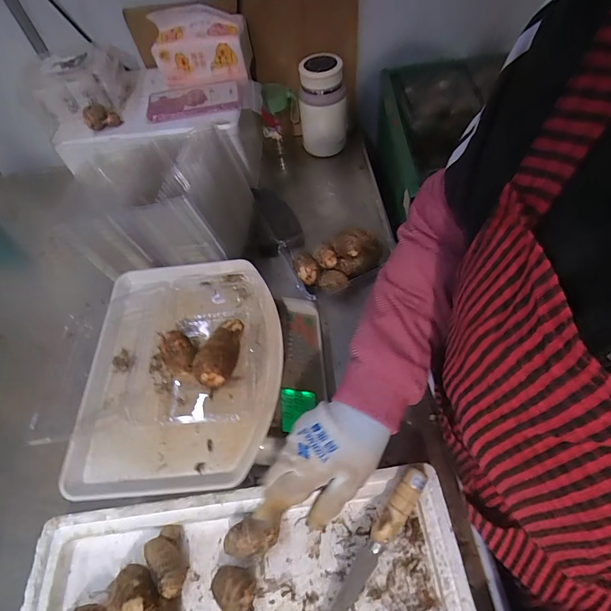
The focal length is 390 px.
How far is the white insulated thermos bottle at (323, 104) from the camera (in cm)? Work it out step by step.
Edge pixels: (321, 52), (324, 158)
Real size ≈ 21.8 cm
Apparent size = √((324 - 321)² + (158 - 52)²) = 106 px
Depth = focal length · real size / apparent size = 390 · 21.8 / 106 = 80.2 cm
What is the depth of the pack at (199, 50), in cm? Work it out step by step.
Edge pixels: (151, 49), (251, 49)
Real size ≈ 17.7 cm
Apparent size = 251 - 151 = 100 px
Depth = focal length · real size / apparent size = 390 · 17.7 / 100 = 69.0 cm
